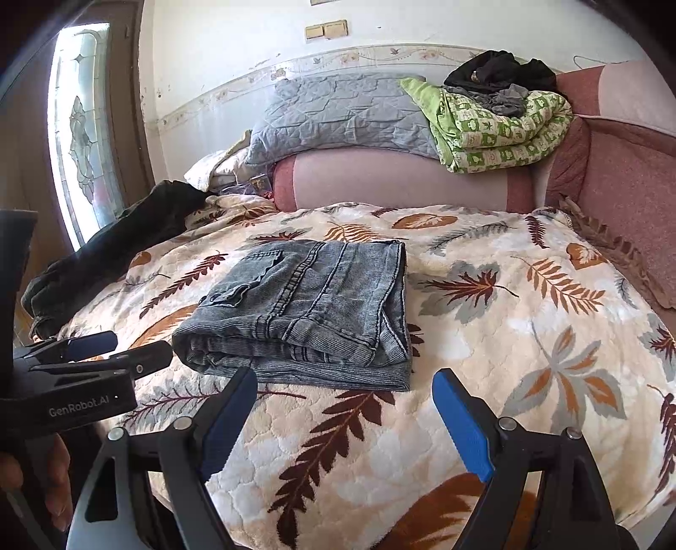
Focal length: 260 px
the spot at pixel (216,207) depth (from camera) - 30.9in.
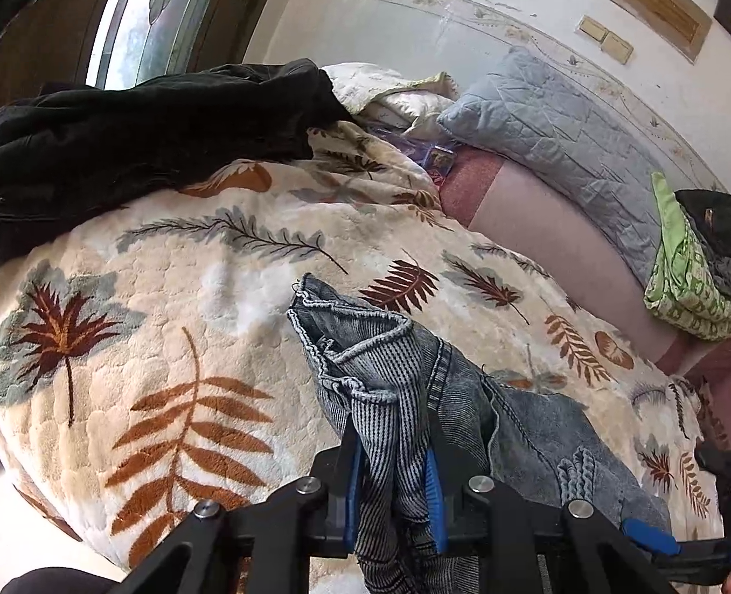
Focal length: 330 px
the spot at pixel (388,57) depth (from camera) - 32.7in.
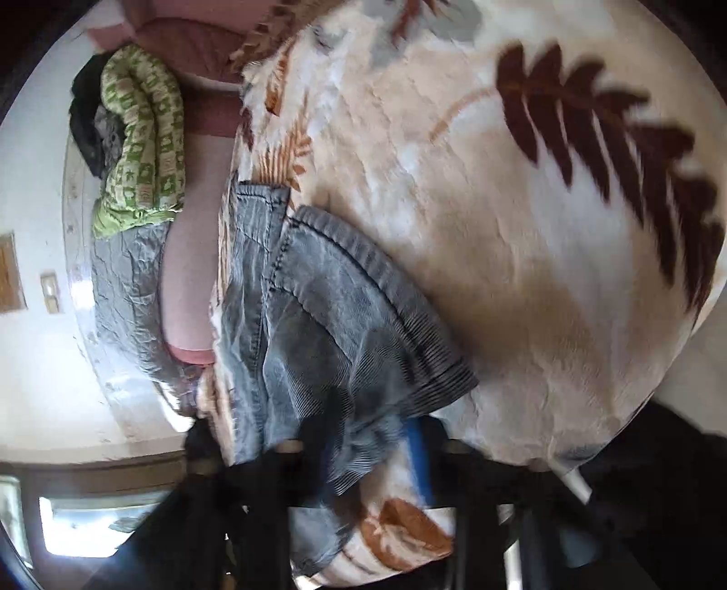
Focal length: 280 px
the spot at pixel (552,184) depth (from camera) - 2.9in.
